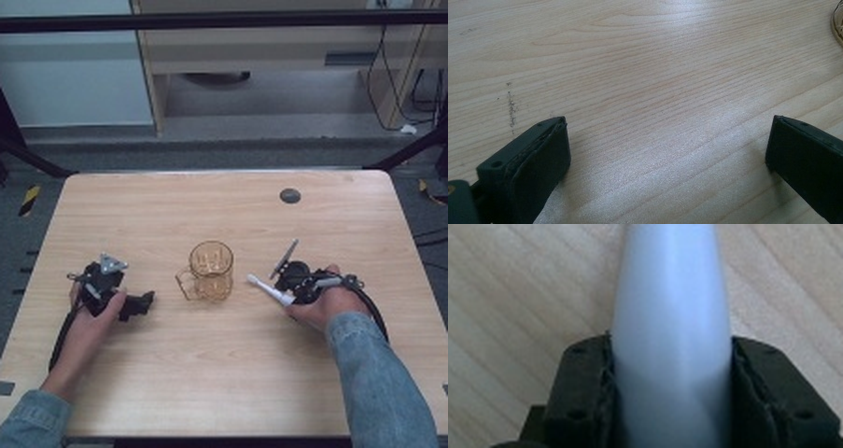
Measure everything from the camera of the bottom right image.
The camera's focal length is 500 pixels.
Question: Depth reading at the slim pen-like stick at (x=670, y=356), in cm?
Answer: 8.6 cm.

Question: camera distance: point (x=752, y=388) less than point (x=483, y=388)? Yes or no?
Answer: Yes.

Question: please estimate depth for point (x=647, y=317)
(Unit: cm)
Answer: 8.6 cm.

